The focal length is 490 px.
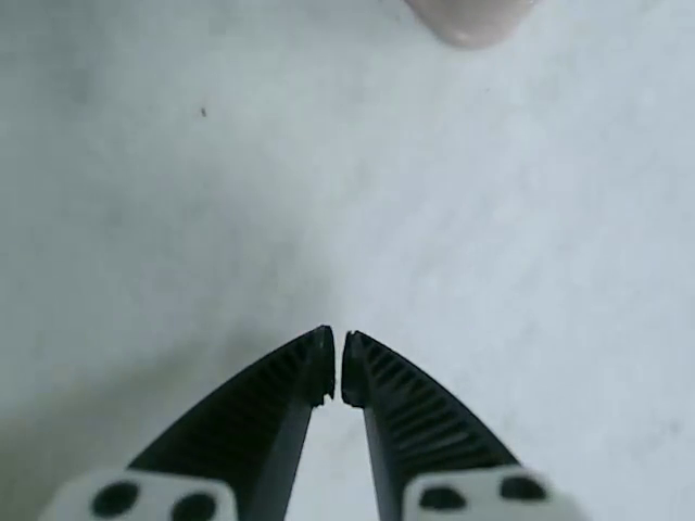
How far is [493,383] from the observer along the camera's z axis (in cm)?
17.6

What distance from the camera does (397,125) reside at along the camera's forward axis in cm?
16.7

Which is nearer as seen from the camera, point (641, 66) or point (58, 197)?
point (58, 197)

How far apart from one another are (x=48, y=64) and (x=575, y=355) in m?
0.199

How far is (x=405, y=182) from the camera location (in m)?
0.167

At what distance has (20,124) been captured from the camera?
0.134m

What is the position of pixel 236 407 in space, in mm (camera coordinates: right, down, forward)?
(-25, 30, 101)

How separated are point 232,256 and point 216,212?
14 mm

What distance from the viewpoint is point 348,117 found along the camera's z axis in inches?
6.37

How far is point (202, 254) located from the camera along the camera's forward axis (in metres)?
0.147

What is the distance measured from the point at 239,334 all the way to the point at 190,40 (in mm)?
90

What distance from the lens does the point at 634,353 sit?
196mm

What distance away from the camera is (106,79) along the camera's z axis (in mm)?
141

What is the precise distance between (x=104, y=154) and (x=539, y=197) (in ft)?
0.481

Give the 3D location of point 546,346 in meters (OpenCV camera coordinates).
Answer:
(0.070, 0.032, 0.183)

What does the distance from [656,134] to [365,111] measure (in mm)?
127

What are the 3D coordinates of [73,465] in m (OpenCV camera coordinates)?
(-0.078, 0.056, 0.135)

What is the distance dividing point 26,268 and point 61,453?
0.051 meters

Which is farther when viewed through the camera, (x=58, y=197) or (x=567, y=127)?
(x=567, y=127)

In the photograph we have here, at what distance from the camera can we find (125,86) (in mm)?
143
